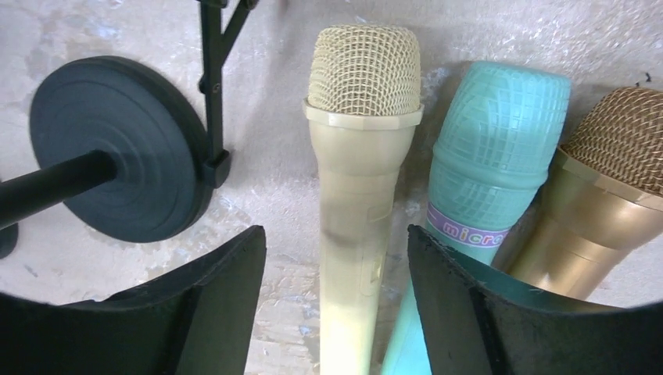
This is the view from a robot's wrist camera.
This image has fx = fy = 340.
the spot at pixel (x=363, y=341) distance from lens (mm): 184
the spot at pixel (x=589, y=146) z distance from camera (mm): 125
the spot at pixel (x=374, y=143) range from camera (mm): 128
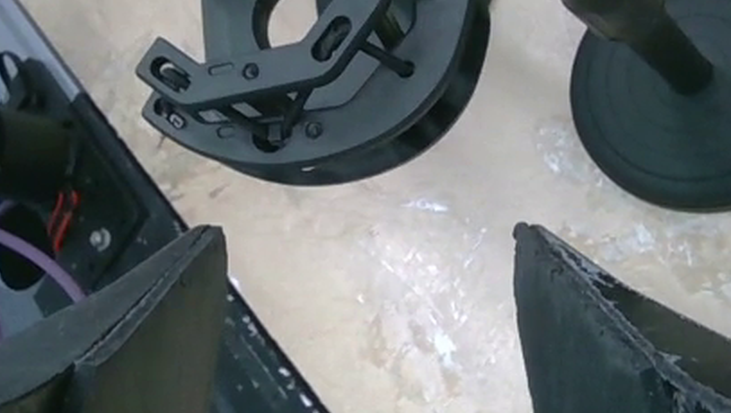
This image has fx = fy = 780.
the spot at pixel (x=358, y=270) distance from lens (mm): 421
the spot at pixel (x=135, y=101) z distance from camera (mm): 543
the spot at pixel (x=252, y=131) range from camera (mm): 181
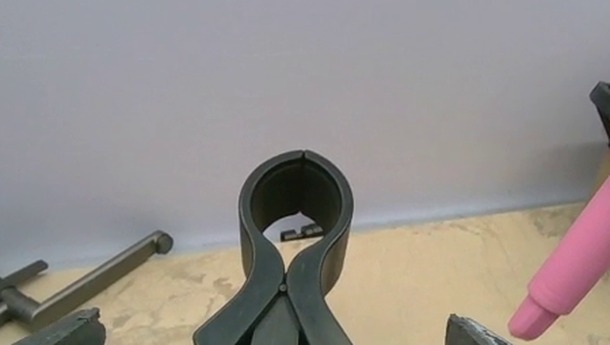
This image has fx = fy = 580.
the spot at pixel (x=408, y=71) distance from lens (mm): 716
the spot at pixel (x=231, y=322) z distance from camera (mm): 187
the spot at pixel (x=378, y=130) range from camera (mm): 745
